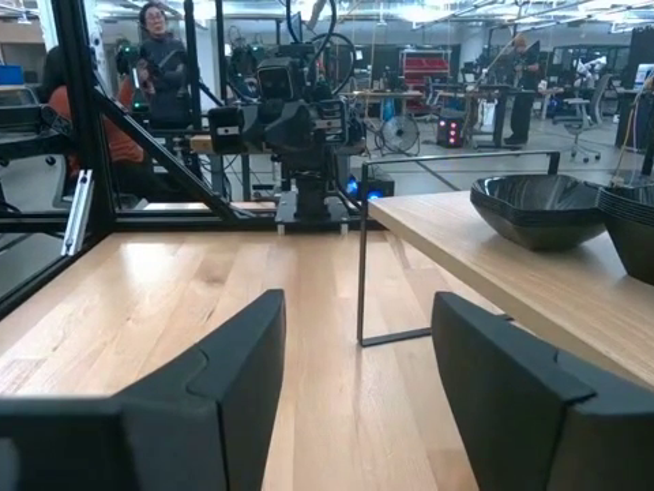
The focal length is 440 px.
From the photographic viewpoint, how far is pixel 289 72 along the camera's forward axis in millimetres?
569

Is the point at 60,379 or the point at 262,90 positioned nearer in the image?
the point at 60,379

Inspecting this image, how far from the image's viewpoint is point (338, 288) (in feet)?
1.991

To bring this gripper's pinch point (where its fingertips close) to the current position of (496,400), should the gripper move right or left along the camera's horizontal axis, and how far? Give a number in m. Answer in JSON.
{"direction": "right", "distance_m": 0.020}

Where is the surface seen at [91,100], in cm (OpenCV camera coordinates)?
(-41.0, -25.3, 76.2)

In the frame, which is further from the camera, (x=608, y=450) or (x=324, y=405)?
(x=324, y=405)

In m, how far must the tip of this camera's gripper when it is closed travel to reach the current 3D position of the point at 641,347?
0.146

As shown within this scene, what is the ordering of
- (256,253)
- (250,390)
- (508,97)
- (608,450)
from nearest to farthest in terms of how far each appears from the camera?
(608,450) < (250,390) < (256,253) < (508,97)

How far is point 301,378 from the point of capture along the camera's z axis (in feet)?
1.402

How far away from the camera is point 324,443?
35.0 cm

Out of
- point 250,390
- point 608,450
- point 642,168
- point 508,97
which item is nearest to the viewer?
point 608,450

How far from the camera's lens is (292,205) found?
84.0 cm

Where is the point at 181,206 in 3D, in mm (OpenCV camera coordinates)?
(-299, -80, 910)

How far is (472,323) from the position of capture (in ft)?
0.282

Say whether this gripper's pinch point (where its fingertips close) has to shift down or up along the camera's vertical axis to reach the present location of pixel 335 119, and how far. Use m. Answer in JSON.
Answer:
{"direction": "up", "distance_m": 0.190}

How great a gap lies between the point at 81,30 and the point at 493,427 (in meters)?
0.864

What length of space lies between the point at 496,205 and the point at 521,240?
1.06 inches

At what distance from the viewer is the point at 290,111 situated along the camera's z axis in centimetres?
58.0

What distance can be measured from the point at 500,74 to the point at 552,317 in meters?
4.511

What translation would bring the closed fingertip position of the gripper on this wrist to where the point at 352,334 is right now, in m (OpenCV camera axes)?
(0.020, 0.082, 0.391)

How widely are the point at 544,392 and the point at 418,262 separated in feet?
2.063

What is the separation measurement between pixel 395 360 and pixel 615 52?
15.076ft

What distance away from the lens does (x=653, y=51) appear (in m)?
3.105

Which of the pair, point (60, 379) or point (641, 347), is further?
point (60, 379)

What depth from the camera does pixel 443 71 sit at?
4.172m

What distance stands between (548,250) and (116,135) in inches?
32.48

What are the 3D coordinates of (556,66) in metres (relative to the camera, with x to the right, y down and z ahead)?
(2.090, -1.631, 4.057)
